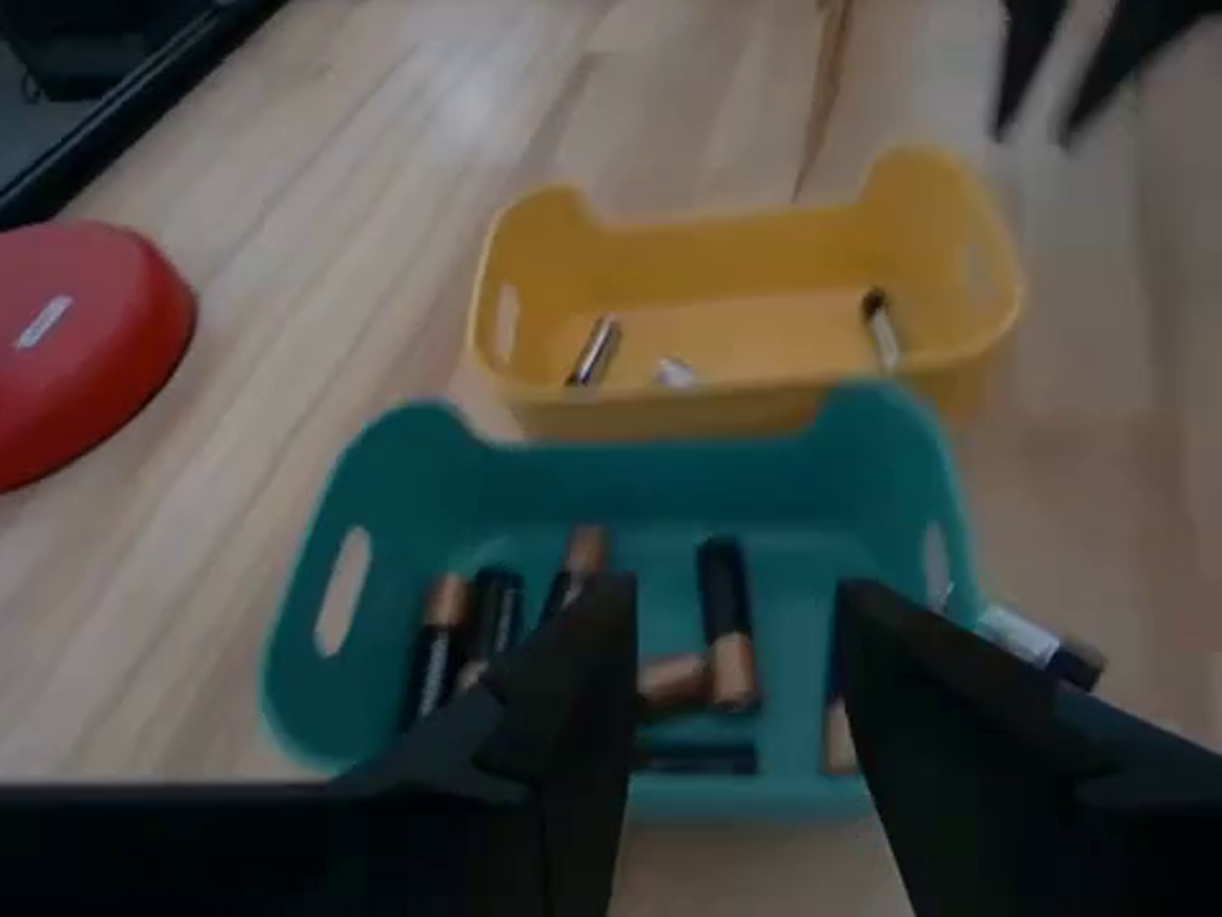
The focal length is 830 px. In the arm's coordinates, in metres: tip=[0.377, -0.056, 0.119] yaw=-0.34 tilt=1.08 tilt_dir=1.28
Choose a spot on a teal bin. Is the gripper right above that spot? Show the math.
Teal bin: pixel (831, 497)
Going straight down, the gripper lands at: (743, 874)
Error right in the image ≈ 0.031 m
Error up in the image ≈ 0.094 m
Image right, in the arm's axes = (cos(yaw), sin(yaw)) = (cos(-0.34), sin(-0.34)) = (0.943, -0.333)
Image up, in the arm's axes = (-sin(yaw), cos(yaw)) = (0.333, 0.943)
Move = error right × image right + error up × image up = 0.031 × (0.943, -0.333) + 0.094 × (0.333, 0.943) = (0.061, 0.078) m
Target = tip + move = (0.377, -0.056) + (0.061, 0.078) = (0.438, 0.022) m
Distance to move = √(0.061² + 0.078²) = 0.099 m
Lined up (within 0.02 m)? 0.099 ≥ 0.02, so no
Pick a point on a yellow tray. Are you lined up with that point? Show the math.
Yellow tray: pixel (729, 291)
Going straight down, the gripper lands at: (743, 874)
Error right in the image ≈ 0.007 m
Error up in the image ≈ 0.189 m
Image right, in the arm's axes = (cos(yaw), sin(yaw)) = (cos(-0.34), sin(-0.34)) = (0.943, -0.333)
Image up, in the arm's axes = (-sin(yaw), cos(yaw)) = (0.333, 0.943)
Move = error right × image right + error up × image up = 0.007 × (0.943, -0.333) + 0.189 × (0.333, 0.943) = (0.070, 0.176) m
Target = tip + move = (0.377, -0.056) + (0.070, 0.176) = (0.447, 0.120) m
Distance to move = √(0.070² + 0.176²) = 0.189 m
Lined up (within 0.02 m)? 0.189 ≥ 0.02, so no
